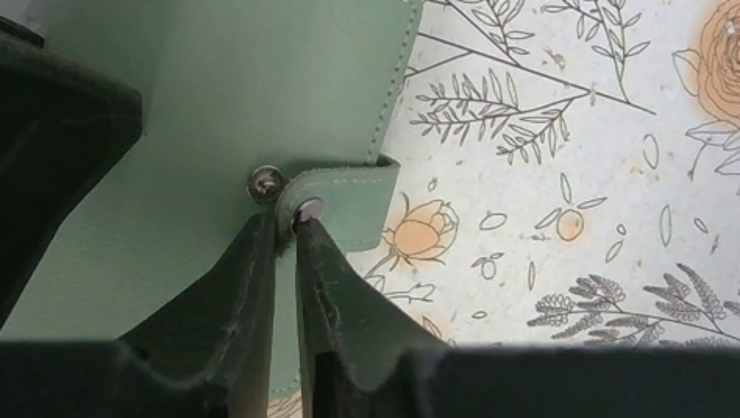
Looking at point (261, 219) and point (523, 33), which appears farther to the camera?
point (523, 33)

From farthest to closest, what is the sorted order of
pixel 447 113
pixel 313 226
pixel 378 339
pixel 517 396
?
1. pixel 447 113
2. pixel 313 226
3. pixel 378 339
4. pixel 517 396

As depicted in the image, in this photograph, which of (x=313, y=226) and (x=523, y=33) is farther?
(x=523, y=33)

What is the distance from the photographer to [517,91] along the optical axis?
0.19 metres

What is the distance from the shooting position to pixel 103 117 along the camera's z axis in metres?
0.12

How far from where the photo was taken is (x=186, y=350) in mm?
76

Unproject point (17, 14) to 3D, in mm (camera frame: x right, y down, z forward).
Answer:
(-77, -42, 136)

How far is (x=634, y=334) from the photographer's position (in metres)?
0.23

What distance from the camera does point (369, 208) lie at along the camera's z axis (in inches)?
6.62

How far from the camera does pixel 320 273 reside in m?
0.11

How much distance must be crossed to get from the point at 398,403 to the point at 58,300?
0.429 feet

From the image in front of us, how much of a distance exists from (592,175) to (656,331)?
0.06 metres

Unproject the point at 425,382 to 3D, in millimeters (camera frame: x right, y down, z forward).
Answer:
(3, 9, 38)

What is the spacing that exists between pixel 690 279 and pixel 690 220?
20 millimetres

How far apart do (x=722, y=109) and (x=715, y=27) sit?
2.5 centimetres

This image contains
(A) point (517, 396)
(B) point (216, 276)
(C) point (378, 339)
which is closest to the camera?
(A) point (517, 396)

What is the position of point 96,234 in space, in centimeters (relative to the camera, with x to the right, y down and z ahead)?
(-6.2, 0.6, 14.7)

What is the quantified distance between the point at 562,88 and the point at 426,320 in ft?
0.25

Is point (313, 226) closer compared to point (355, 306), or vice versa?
point (355, 306)

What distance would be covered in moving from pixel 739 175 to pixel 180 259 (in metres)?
0.17

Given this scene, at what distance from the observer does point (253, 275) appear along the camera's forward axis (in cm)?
10.7

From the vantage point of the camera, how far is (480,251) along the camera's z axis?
196 millimetres

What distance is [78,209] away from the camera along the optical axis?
14.4cm
